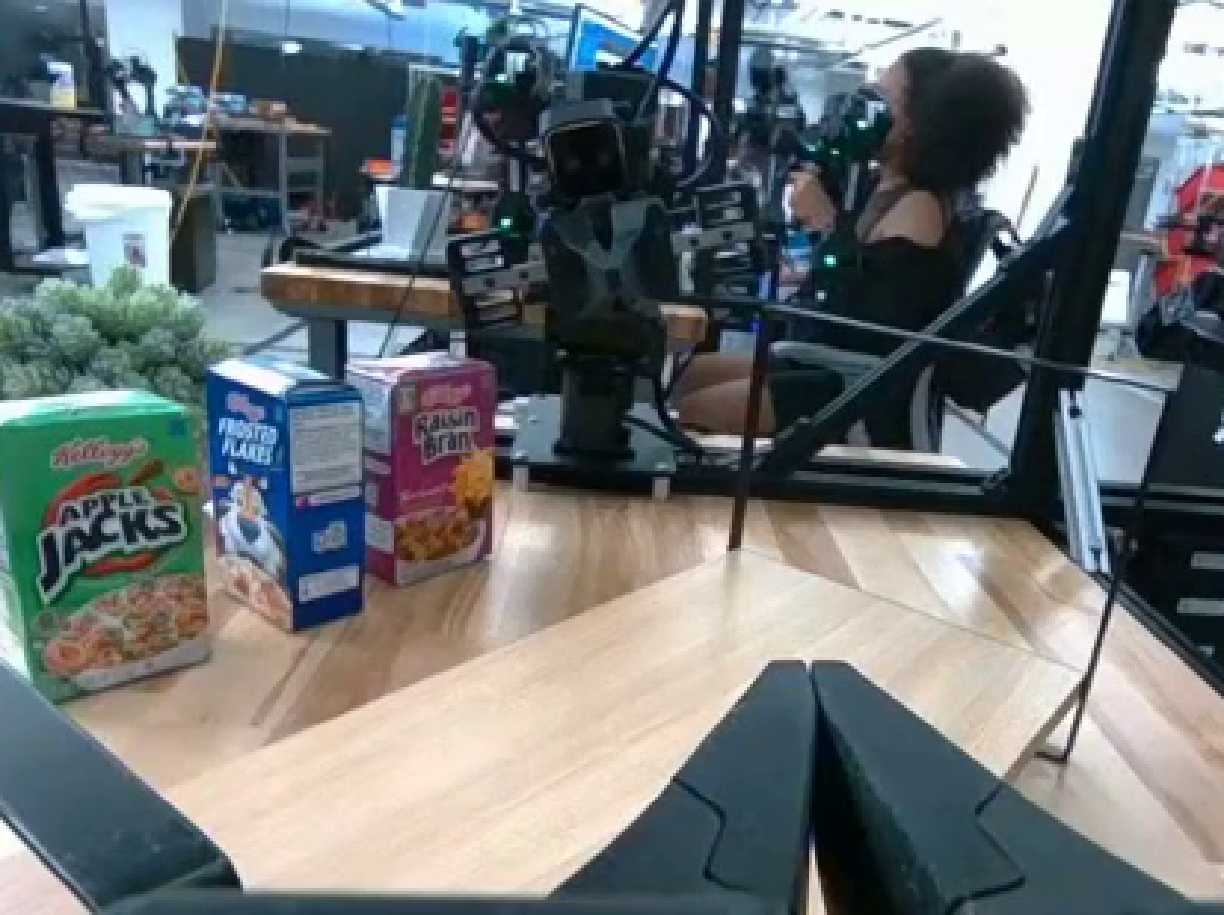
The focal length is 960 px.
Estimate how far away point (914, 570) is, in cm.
67.2
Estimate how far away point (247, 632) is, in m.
0.484
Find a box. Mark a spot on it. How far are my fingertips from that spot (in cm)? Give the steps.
Where the fingertips would meet: at (818, 708), depth: about 11.0 cm
Box: at (285, 413), depth: about 44.5 cm
Ahead = object depth - fingertip depth = 44.5 - 11.0 = 33.5 cm
Right of the fingertips: about -21.7 cm
Down from the fingertips: about -7.9 cm
Straight-line distance = sqrt(ahead^2 + right^2 + down^2) = sqrt(33.5^2 + (-21.7)^2 + (-7.9)^2) = 40.7 cm
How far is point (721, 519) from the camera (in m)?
0.723
